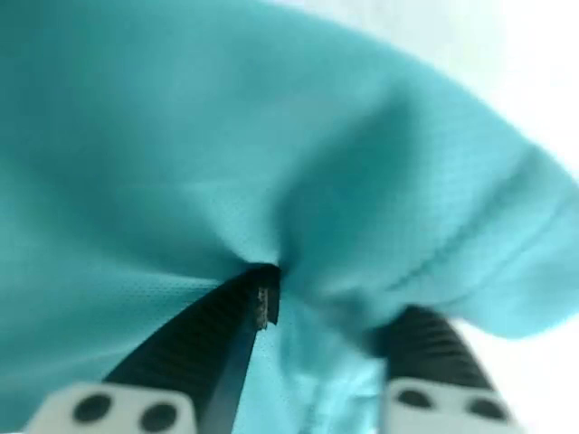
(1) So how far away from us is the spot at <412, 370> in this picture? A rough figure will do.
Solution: 9 cm
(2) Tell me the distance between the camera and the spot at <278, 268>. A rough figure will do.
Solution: 13 cm
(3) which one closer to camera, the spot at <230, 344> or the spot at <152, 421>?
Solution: the spot at <152, 421>
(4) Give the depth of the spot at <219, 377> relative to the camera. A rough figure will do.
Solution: 8 cm
